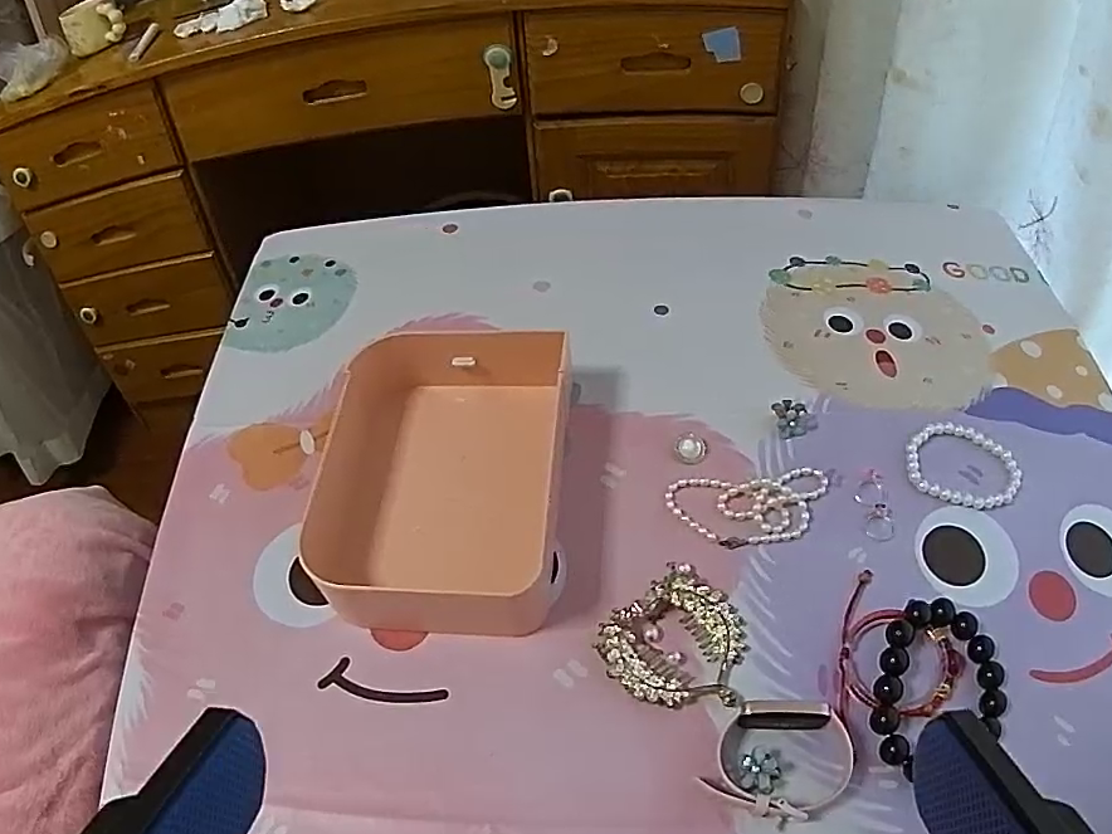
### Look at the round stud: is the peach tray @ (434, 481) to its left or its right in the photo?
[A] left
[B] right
A

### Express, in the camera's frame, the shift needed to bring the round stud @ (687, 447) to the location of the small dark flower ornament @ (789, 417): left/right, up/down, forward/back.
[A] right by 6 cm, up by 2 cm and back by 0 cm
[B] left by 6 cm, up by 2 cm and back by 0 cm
A

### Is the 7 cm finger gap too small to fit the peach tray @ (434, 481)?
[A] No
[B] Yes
B

